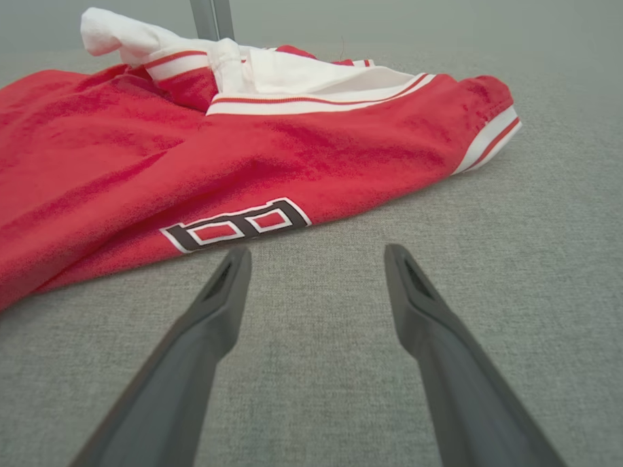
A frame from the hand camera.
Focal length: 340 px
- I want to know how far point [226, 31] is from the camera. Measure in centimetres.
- 66.2 cm
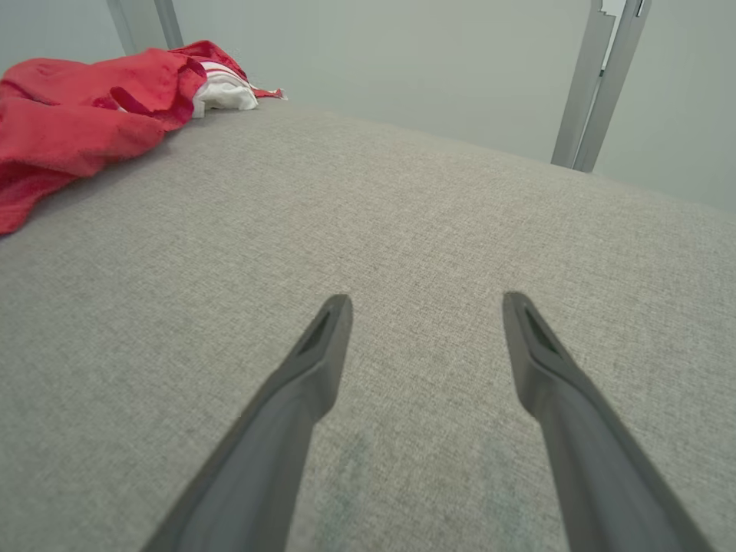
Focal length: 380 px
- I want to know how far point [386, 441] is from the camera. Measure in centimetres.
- 13.7 cm
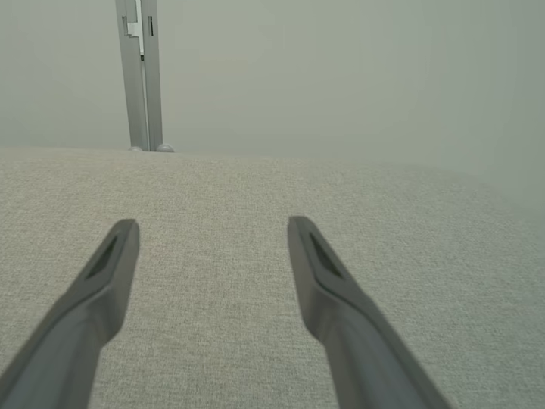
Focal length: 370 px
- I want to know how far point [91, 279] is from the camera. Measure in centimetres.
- 7.9 cm
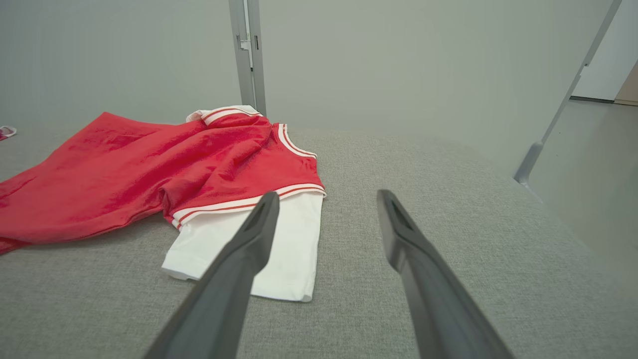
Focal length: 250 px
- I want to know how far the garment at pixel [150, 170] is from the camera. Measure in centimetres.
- 27.9 cm
